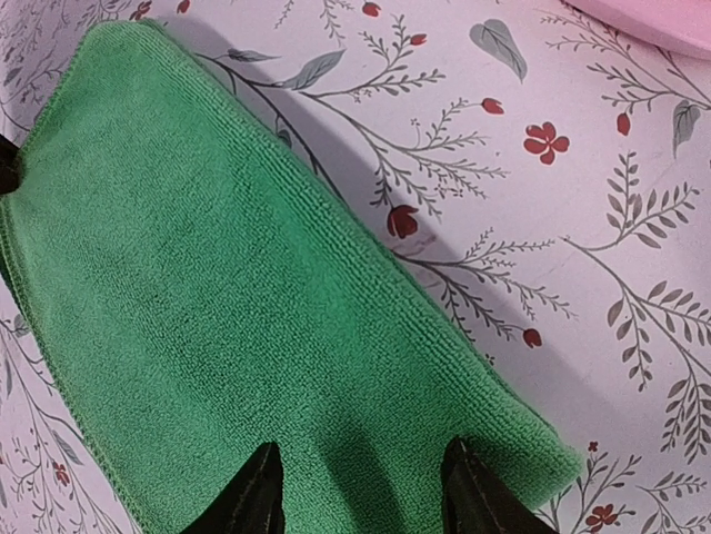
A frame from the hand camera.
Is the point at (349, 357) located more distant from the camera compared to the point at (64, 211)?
nope

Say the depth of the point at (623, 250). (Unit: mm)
110 mm

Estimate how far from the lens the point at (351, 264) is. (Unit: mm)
105 mm

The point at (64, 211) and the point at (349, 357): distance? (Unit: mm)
151 mm

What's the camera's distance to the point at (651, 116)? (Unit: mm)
112 mm

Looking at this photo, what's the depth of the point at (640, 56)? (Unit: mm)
115 mm

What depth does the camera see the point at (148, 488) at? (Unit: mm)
118 mm

